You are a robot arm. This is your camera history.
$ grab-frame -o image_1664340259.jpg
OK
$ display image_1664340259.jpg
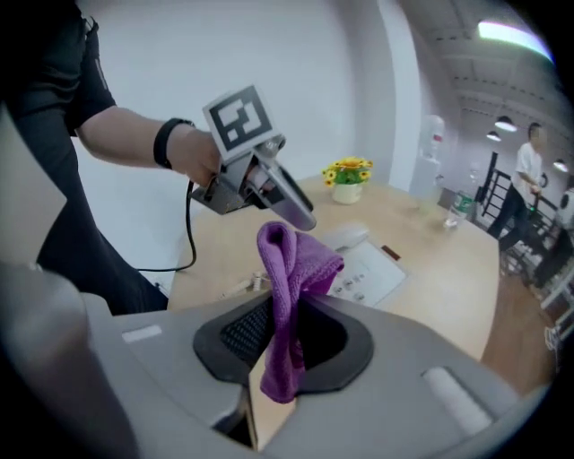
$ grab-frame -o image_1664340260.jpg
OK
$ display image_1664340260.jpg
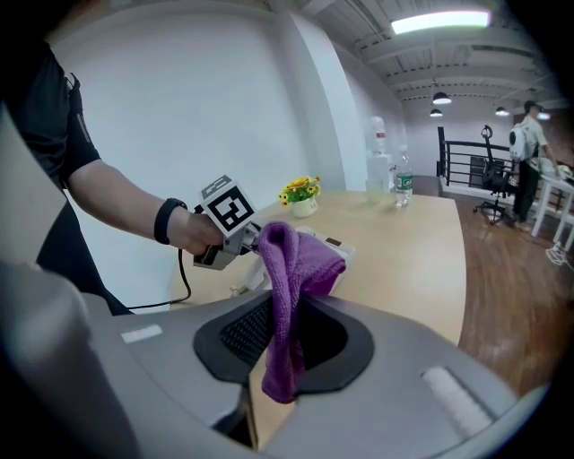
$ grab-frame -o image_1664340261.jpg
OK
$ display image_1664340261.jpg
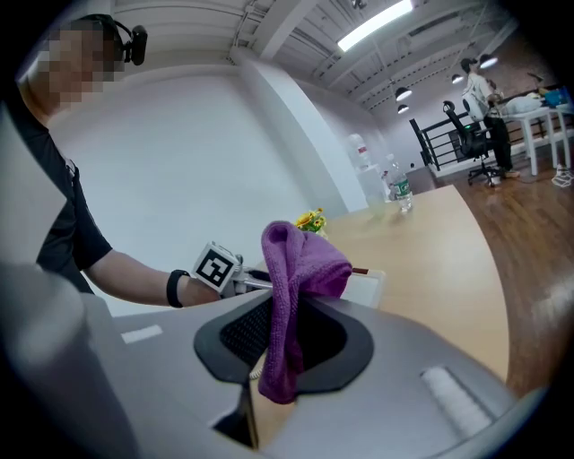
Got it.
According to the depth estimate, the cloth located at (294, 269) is 3.8 inches from the camera.
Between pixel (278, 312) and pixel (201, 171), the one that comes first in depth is pixel (278, 312).
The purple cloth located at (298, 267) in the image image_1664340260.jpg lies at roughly 3.9 inches from the camera.
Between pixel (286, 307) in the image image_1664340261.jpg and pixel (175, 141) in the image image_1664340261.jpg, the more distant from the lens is pixel (175, 141) in the image image_1664340261.jpg.
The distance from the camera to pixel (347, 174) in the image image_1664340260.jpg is 44.5 inches.
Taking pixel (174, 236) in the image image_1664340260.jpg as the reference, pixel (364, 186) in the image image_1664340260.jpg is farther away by 48.3 inches.
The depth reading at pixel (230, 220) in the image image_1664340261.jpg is 33.2 inches.
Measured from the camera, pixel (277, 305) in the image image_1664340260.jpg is 3.4 inches away.
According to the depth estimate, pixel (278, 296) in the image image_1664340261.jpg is 3.5 inches from the camera.
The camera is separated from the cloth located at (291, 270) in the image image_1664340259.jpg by 3.9 inches.
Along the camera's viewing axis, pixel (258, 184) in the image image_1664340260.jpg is 36.3 inches out.
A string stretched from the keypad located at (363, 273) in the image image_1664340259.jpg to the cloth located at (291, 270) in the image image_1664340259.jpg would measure 6.5 inches.
